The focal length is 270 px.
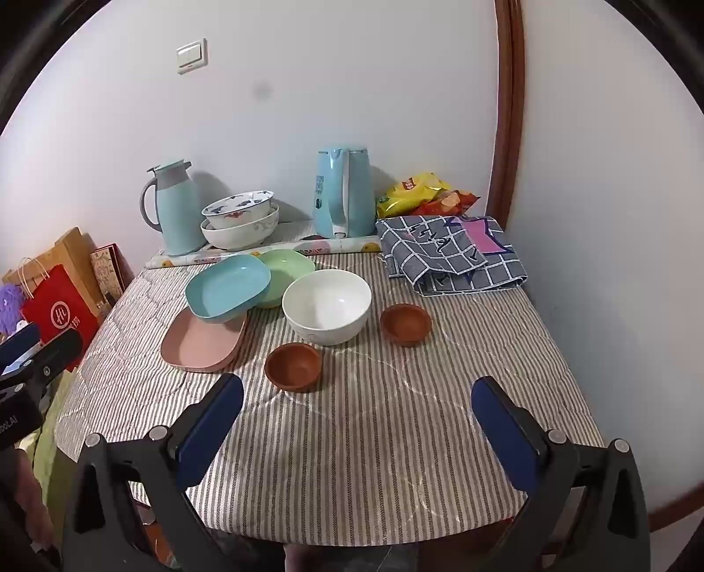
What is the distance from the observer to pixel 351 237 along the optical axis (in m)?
0.568

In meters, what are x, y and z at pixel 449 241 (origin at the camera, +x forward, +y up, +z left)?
(0.499, 0.112, -0.177)

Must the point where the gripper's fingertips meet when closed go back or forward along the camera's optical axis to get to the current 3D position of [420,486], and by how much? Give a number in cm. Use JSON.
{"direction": "forward", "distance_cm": 9.5}

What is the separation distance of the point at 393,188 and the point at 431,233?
196 mm

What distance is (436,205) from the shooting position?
1.800 feet

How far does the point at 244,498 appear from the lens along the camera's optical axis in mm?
211

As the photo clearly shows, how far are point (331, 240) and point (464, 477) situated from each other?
473 millimetres

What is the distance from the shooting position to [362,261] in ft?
1.761

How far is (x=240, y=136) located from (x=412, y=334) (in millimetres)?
618

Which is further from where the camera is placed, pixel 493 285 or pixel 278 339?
pixel 493 285

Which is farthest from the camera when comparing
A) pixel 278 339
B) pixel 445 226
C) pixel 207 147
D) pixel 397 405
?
pixel 207 147

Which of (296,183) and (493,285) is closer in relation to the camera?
(493,285)

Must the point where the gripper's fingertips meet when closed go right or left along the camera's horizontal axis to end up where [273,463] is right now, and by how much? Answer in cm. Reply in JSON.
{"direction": "left", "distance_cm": 9.3}

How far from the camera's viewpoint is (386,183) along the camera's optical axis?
66.1 centimetres

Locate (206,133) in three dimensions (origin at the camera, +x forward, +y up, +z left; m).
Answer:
(0.523, 0.430, 0.392)

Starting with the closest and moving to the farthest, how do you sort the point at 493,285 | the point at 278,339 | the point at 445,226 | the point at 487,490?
the point at 487,490 < the point at 278,339 < the point at 493,285 < the point at 445,226

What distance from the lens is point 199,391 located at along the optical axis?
309 millimetres

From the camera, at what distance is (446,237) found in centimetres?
50.2

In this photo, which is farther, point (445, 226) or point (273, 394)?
point (445, 226)

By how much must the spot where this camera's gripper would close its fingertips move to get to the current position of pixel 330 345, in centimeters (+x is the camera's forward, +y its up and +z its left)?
(22.6, -2.4, 3.8)

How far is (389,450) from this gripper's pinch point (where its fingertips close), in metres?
0.184

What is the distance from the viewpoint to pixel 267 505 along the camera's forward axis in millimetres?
208

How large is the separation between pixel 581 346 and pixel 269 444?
0.564 m

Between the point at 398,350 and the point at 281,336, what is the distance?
17.3cm

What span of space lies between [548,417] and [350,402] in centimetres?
26.4

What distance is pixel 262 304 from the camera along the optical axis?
1.357 feet

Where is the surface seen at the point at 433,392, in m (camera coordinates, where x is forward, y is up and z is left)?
(0.313, -0.116, -0.093)
